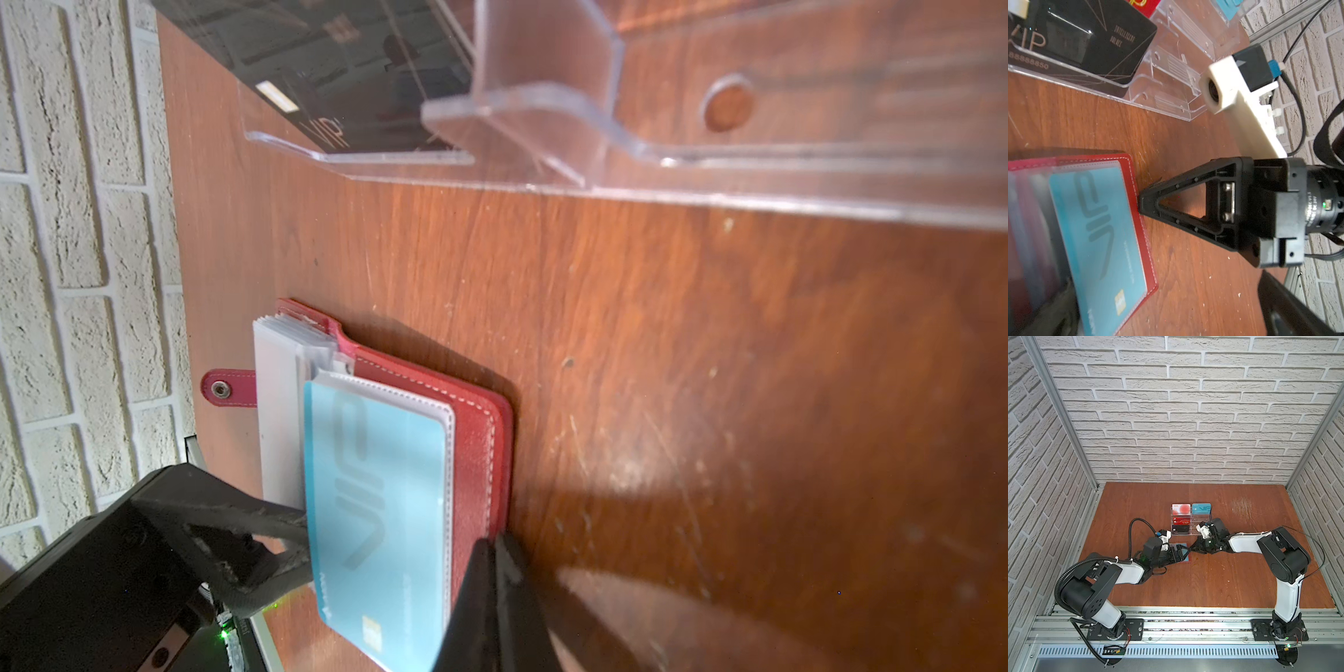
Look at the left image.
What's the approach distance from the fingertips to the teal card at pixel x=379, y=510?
~1.9 centimeters
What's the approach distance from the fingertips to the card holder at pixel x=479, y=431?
~0.8 centimeters
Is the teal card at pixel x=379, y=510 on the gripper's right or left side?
left
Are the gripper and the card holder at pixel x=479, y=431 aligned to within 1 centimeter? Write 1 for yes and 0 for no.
0
